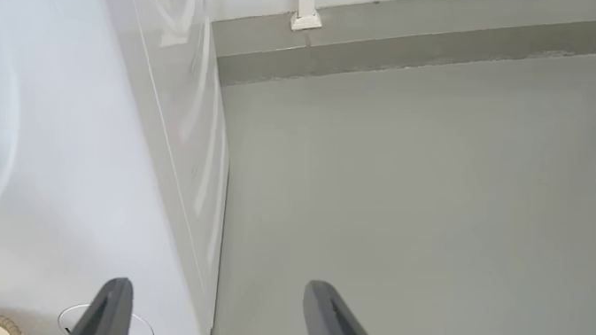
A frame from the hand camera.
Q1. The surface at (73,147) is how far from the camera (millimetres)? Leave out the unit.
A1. 286

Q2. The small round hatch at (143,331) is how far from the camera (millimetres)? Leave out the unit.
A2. 415

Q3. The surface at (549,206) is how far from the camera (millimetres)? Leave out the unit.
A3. 673

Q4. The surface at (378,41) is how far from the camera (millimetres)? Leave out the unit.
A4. 1046

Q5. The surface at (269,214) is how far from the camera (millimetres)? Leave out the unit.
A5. 676

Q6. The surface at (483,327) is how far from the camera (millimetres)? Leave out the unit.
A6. 509

